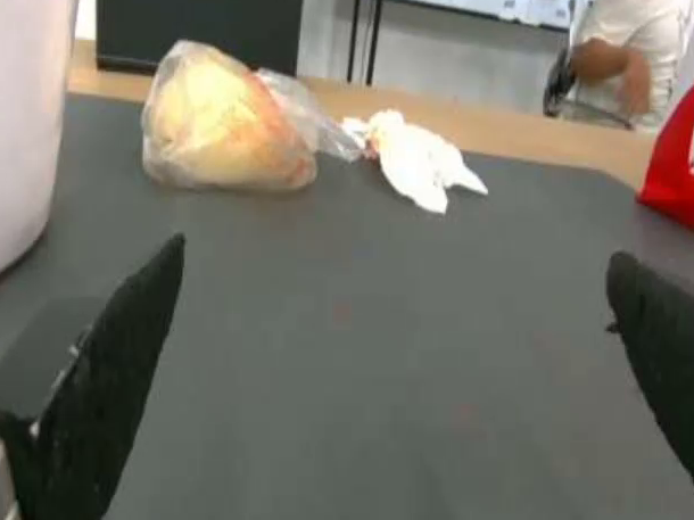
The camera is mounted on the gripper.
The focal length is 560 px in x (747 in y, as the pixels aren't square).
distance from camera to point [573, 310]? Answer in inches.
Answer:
Roughly 10.9 in
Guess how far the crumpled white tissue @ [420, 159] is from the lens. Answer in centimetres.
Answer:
Roughly 37.3 cm
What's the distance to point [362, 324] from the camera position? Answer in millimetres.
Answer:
Roughly 232 mm
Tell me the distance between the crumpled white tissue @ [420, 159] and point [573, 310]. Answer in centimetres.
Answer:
Roughly 13.6 cm
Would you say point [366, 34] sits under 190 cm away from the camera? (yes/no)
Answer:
No
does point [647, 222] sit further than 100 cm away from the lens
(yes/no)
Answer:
No
